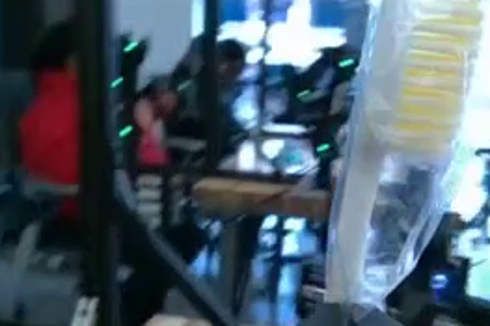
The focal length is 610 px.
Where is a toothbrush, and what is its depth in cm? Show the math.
Position in the image: (410, 105)
Opposite edges: (356, 117), (454, 138)
Size in pixels = sqrt((454 - 356)^2 + (138 - 117)^2) = 100 px
Real size ≈ 1.7 cm
Distance = focal length * real size / size in pixels = 610 * 1.7 / 100 = 10.4 cm
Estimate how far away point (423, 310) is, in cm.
51.4
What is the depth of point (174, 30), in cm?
351.0
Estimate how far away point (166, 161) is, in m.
1.895
